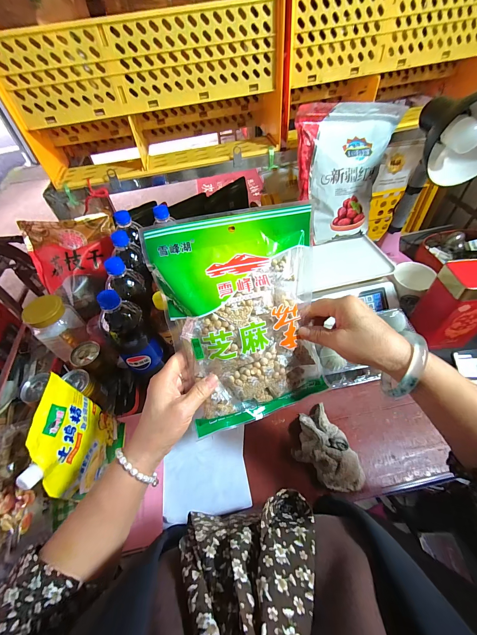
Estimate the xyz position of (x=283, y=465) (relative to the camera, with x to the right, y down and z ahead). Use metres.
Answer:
(0.076, 0.250, 0.452)

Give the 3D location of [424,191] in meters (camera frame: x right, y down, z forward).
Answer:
(0.488, -0.330, 0.705)

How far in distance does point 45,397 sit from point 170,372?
0.190 metres

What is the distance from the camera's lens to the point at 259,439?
480 millimetres

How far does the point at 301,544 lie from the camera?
0.198 m

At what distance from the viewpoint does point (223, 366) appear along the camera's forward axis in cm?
30.4

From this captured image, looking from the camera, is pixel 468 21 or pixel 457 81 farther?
pixel 457 81

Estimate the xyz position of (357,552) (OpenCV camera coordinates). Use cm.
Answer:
(8.2, 16.2, 18.4)

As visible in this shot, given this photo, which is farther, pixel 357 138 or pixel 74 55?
pixel 357 138

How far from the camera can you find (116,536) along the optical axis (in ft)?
0.845

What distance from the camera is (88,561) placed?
0.240m

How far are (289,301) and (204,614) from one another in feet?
0.843

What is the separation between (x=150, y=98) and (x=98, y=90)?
8.4 cm

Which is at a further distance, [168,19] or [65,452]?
[168,19]

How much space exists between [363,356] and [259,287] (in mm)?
126

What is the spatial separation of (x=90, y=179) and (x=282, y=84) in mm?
405

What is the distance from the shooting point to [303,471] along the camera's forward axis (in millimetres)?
443

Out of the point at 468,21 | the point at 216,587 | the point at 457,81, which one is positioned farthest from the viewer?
the point at 457,81

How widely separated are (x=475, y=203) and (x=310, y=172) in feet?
1.549

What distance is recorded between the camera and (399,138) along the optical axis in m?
0.620

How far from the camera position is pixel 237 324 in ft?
0.949

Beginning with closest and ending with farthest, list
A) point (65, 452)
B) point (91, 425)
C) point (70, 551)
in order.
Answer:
1. point (70, 551)
2. point (65, 452)
3. point (91, 425)

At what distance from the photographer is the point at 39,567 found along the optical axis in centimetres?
23.2
